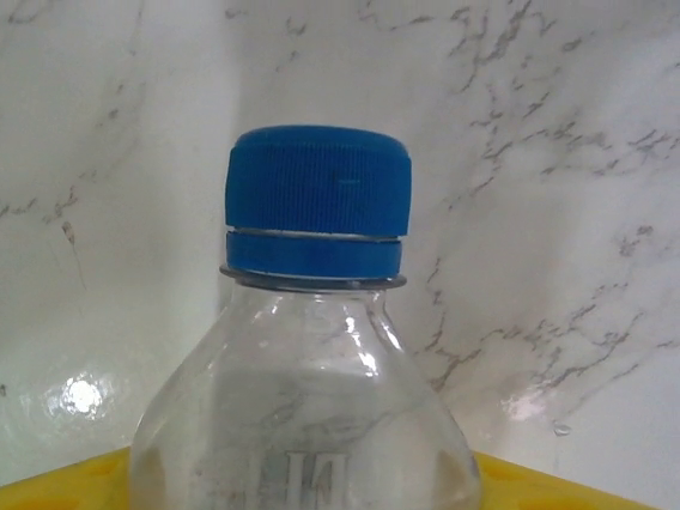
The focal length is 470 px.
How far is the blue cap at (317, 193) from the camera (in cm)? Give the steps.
Actual size ≈ 2.4 cm
Opposite edges: (314, 279), (321, 126)
Size in pixels = √((321 − 314)² + (279 − 126)²) = 153 px
Depth = focal length × actual size / size in pixels = 470 × 2.4 / 153 = 7.4 cm
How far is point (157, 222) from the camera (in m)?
0.11
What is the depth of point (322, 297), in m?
0.08
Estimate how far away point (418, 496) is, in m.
0.07
